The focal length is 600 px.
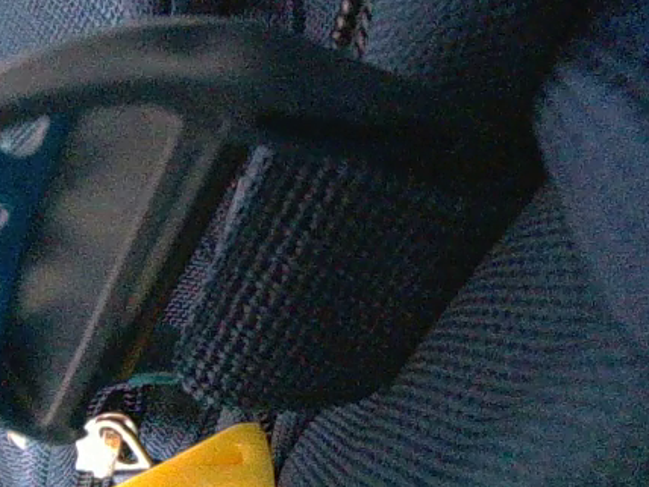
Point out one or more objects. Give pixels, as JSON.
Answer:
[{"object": "woven strap", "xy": [317, 292]}, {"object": "black plastic handle", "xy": [29, 261]}]

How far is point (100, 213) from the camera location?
2.57 inches

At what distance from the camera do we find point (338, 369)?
0.219 feet

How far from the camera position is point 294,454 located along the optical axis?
72 millimetres

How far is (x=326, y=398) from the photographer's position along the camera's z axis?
68 millimetres

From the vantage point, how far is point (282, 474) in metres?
0.07
